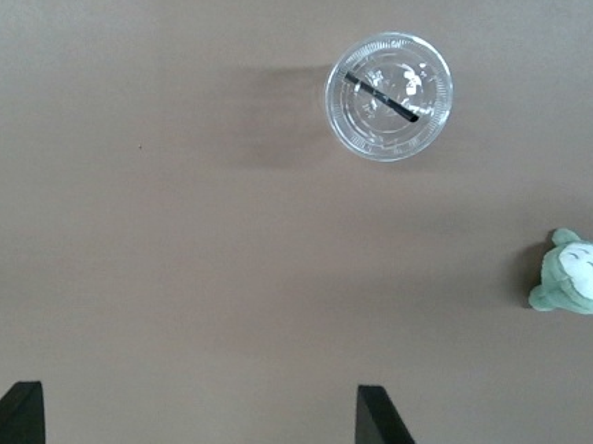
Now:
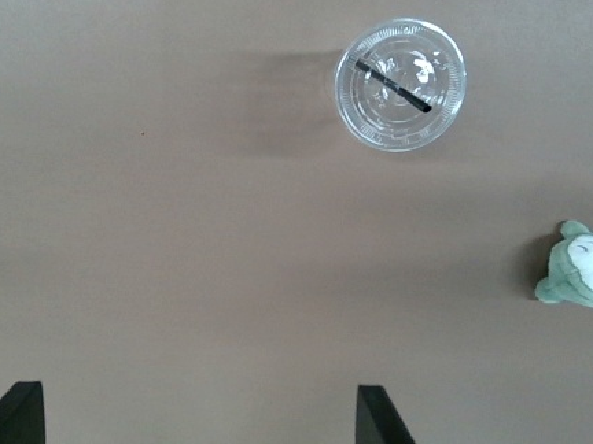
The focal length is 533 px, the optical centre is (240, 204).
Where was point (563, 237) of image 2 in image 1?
[555, 245]
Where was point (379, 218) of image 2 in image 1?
[373, 228]
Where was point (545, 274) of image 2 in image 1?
[538, 282]
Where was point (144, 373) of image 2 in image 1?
[143, 385]
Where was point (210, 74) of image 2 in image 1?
[206, 89]
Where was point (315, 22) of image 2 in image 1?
[307, 38]
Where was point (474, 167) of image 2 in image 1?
[465, 177]
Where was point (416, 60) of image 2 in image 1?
[405, 73]
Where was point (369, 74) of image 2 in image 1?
[359, 86]
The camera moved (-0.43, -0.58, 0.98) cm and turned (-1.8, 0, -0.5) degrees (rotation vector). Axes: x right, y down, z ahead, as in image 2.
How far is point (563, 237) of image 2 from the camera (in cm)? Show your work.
Same point in image 1: (555, 245)
Lens distortion: small
With the camera's turn undone = (555, 245) rotated by (1.8, 0, 0.5) degrees = (554, 231)
Parallax in x = 554 − 563 = -9 px, too small to triangulate
Depth ≈ 57.8 cm
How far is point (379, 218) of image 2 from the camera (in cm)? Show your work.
Same point in image 1: (373, 228)
Lens distortion: small
With the camera's turn undone = (373, 228) rotated by (1.8, 0, 0.5) degrees = (373, 212)
Parallax in x = 373 − 379 = -6 px, too small to triangulate
Depth ≈ 57.2 cm
